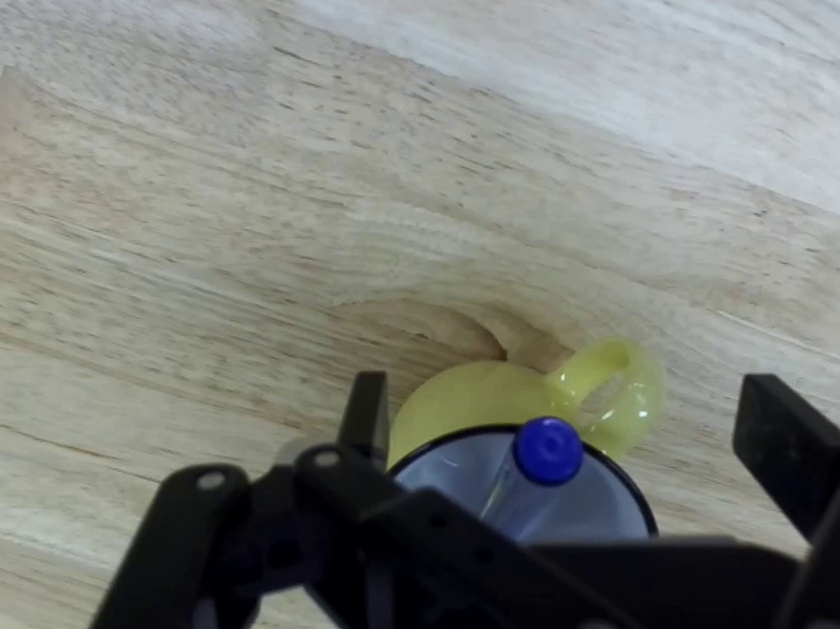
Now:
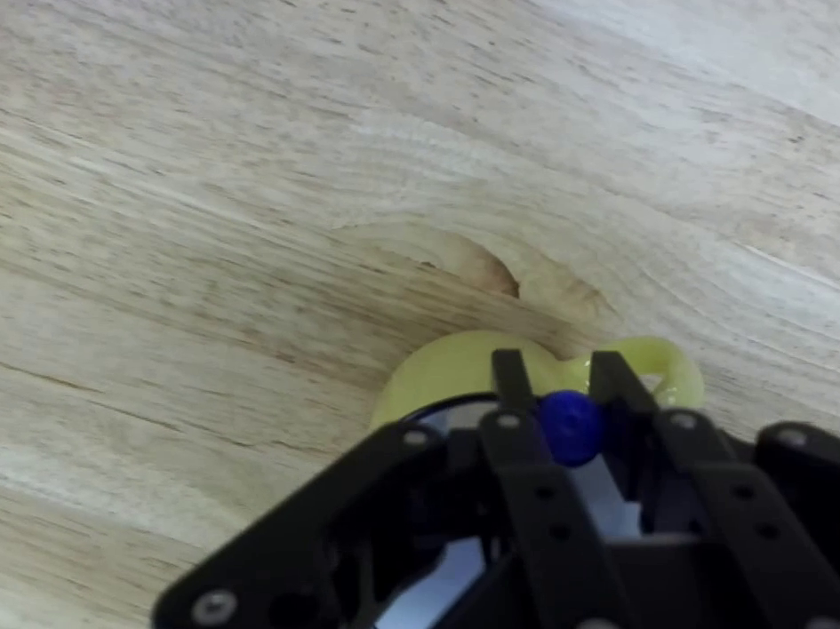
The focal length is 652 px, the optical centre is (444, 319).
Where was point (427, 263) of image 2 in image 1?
[420, 334]
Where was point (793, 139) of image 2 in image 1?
[757, 213]
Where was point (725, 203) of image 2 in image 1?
[697, 272]
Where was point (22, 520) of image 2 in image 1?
[51, 578]
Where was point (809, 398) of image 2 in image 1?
hidden
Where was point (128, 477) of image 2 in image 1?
hidden
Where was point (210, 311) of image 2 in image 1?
[221, 383]
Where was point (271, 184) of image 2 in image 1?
[275, 267]
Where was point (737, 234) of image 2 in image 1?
[709, 300]
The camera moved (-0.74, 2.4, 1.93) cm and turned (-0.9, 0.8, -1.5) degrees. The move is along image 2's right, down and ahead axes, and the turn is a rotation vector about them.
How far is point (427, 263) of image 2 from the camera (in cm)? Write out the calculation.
Same point in image 1: (420, 334)
Lens distortion: small
Without the rotation = (420, 334) rotated by (0.9, -0.8, 1.5) degrees = (411, 323)
Disparity in y = 323 - 263 = 60 px
Pixels from centre = 323 - 319 = 4 px
Depth = (focal length × move down - pixels from centre × move ahead) / disparity = (652 × 2.4 - 4 × 1.93) / 60 = (1564.8 - 7.72) / 60 = 1557.08 / 60 = 26.0 cm
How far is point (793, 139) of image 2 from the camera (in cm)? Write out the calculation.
Same point in image 1: (757, 213)
Lens distortion: small
Without the rotation = (757, 213) rotated by (0.9, -0.8, 1.5) degrees = (749, 211)
Disparity in y = 211 - 139 = 72 px
Pixels from centre = 211 - 319 = -108 px
Depth = (focal length × move down - pixels from centre × move ahead) / disparity = (652 × 2.4 - (-108) × 1.93) / 72 = (1564.8 - (-208.44)) / 72 = 1773.24 / 72 = 24.6 cm
